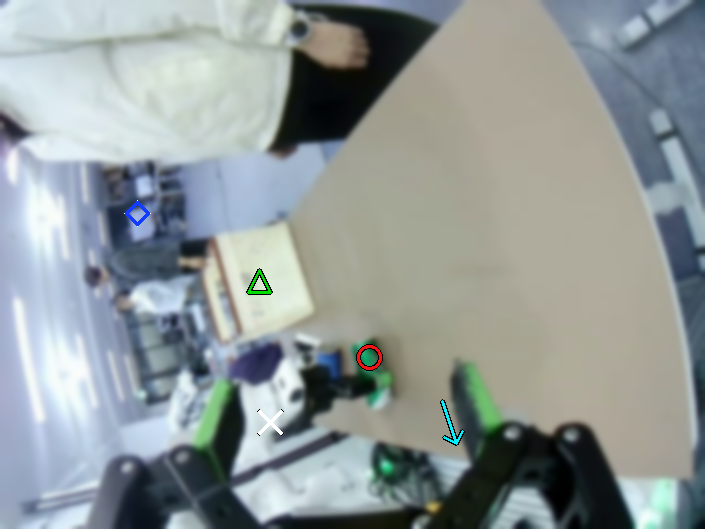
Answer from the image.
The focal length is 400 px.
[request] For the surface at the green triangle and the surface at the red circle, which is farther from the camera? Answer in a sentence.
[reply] The surface at the green triangle is farther.
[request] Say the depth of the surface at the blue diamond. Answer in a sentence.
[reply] I'd say 649.3 centimeters.
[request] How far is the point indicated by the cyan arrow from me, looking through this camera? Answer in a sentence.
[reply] It's roughly 61.6 centimeters from the lens.
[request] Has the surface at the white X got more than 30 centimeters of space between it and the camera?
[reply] yes
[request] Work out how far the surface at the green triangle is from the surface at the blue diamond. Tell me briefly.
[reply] Estimated: 675.1 centimeters.
